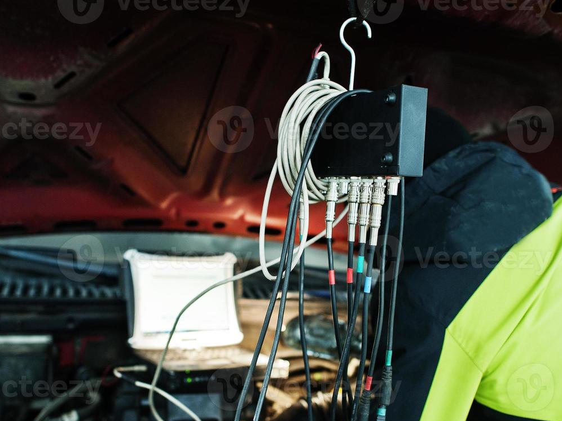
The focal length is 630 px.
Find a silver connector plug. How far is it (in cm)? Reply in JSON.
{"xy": [377, 208], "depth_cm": 59.5}
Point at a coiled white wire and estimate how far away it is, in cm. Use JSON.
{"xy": [294, 154], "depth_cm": 63.9}
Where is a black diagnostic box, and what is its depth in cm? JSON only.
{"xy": [374, 135], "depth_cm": 56.0}
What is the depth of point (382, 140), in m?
0.555
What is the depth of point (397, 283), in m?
0.692
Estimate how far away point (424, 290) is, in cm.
66.9
